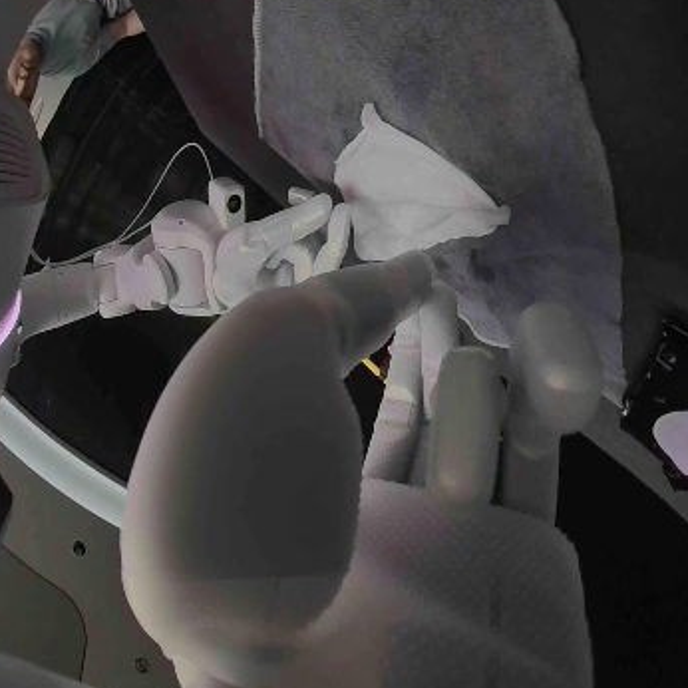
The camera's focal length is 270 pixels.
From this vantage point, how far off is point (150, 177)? 36.4 inches
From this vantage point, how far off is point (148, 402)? 47.4 inches
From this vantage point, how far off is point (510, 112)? 2.9 inches
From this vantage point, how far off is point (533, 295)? 5.8 inches
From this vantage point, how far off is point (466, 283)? 8.5 inches
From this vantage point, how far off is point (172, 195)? 38.6 inches
